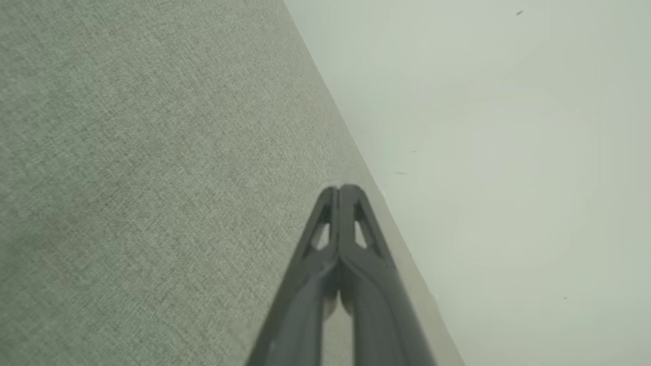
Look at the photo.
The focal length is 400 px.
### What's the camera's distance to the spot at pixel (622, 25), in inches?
20.9

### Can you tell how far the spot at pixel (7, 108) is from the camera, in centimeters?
14.8

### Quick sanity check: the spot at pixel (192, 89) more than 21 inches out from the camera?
no

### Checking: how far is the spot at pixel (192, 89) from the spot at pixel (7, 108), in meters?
0.114

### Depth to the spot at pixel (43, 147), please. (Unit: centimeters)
15.6

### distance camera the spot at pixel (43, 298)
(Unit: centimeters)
14.1

